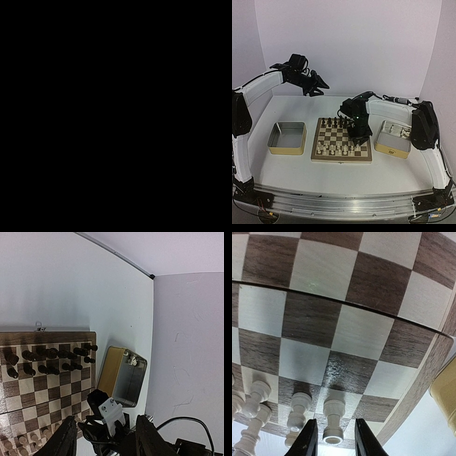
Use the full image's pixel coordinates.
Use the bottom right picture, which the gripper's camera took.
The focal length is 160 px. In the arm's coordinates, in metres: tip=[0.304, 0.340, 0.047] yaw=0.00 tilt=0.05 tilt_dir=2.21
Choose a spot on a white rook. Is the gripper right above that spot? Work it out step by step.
White rook: at (333, 412)
Where the gripper would land: (336, 426)
Error right in the image ≈ -0.002 m
Error up in the image ≈ 0.000 m
Image right, in the arm's axes = (cos(yaw), sin(yaw)) = (cos(0.00), sin(0.00)) = (1.000, 0.000)
Image up, in the arm's axes = (-sin(yaw), cos(yaw)) = (0.000, 1.000)
Move = error right × image right + error up × image up = -0.002 × (1.000, 0.000) + 0.000 × (0.000, 1.000) = (-0.002, 0.000) m
Goal = tip + move = (0.304, 0.340) + (-0.002, 0.000) = (0.302, 0.340) m
Distance to move = √((-0.002)² + 0.000²) = 0.002 m
Lined up (within 0.02 m)? 0.002 < 0.02, so yes
